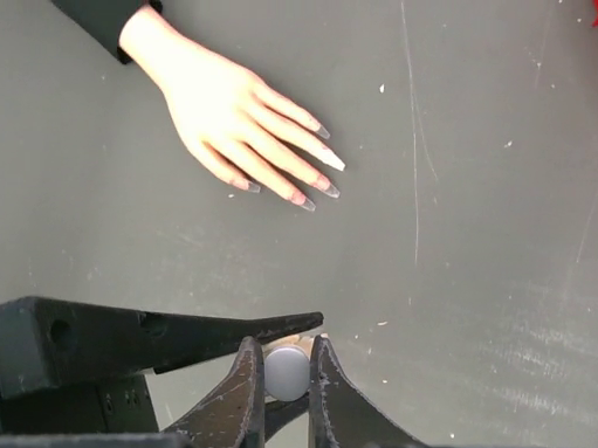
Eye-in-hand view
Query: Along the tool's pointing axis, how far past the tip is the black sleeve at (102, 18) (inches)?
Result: Around 13.7 inches
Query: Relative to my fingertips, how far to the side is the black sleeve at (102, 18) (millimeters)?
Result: 169 millimeters to the left
